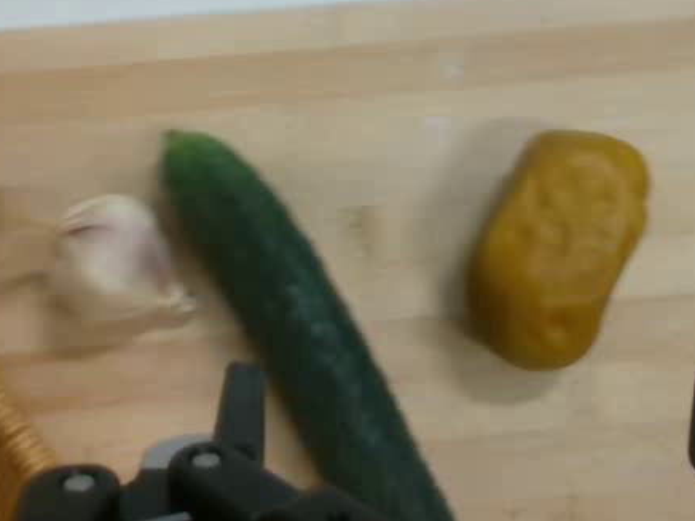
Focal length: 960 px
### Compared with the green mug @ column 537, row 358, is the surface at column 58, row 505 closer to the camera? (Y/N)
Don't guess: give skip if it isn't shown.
skip

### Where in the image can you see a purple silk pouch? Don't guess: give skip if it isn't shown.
skip

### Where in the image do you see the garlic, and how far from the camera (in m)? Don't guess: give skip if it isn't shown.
column 115, row 257, 0.37m

